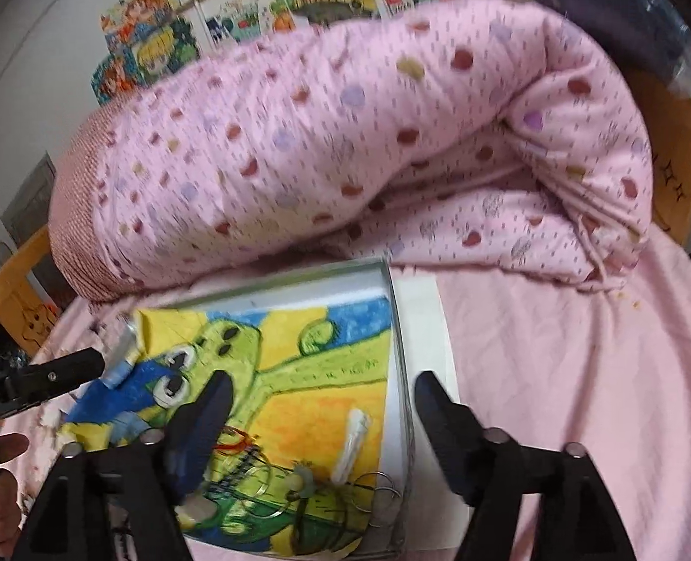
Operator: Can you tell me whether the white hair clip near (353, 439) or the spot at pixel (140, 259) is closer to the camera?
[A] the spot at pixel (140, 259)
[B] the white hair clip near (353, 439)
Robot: B
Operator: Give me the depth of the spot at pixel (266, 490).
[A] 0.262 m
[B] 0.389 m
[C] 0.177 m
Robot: C
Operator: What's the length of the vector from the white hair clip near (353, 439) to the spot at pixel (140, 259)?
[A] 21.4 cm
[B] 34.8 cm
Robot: B
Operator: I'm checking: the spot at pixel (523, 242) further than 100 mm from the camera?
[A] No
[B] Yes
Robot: B
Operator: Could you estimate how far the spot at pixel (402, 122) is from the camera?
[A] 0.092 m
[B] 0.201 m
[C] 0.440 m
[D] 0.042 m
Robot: B
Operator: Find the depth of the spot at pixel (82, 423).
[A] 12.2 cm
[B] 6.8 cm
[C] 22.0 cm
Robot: C
